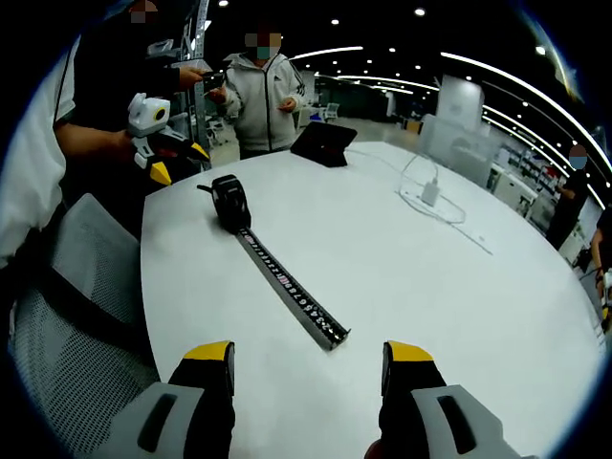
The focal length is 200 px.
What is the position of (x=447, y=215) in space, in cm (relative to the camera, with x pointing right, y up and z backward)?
(34.5, 7.0, -41.9)

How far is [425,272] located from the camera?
28.2 cm

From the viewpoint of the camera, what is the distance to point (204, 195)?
0.41 meters

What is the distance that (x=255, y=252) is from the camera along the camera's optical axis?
10.98 inches

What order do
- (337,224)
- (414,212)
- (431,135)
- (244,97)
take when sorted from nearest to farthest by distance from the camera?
(337,224)
(414,212)
(244,97)
(431,135)

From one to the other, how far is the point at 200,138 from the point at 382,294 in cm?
103.7

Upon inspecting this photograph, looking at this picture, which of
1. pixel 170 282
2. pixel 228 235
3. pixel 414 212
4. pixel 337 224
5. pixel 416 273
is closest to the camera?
pixel 170 282

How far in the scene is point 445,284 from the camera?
10.38 inches

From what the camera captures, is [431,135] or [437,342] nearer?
[437,342]

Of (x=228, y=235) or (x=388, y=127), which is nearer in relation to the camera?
(x=228, y=235)

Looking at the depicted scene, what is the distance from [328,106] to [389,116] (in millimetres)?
1855

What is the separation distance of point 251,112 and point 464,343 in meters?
1.02

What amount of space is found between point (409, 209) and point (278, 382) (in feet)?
1.38

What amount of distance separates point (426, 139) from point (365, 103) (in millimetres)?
4938

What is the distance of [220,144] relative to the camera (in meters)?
3.12

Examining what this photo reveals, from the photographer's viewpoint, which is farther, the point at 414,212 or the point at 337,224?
the point at 414,212

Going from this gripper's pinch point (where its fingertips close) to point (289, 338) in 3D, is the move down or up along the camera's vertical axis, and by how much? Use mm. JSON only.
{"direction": "down", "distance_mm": 40}

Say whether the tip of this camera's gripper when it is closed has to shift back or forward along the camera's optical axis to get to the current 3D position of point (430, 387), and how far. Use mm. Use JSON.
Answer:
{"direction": "back", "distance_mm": 71}

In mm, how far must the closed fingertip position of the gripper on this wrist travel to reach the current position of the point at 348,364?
93

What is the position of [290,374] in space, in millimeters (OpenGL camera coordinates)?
(-19, -130, -170)

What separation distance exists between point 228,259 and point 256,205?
0.483 feet

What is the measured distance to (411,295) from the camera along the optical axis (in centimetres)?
24.8

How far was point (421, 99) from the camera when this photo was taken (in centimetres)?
350.6

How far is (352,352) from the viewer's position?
191 mm

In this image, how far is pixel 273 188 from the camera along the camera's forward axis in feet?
1.44

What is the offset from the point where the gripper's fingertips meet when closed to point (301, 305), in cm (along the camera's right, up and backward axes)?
(-1.2, -0.8, -9.4)

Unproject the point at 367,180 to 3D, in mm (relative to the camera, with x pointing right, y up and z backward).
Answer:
(159, 171, -515)
